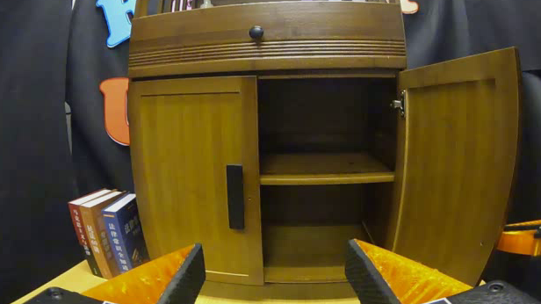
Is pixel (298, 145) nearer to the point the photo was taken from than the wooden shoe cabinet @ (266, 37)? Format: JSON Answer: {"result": false}
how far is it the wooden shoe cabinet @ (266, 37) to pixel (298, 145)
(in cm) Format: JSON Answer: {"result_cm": 43.6}
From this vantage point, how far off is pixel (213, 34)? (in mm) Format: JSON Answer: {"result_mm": 466}
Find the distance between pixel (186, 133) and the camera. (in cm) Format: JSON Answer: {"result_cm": 50.6}
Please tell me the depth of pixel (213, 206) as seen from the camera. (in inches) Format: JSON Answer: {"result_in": 20.9}
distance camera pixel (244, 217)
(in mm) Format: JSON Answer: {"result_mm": 523}
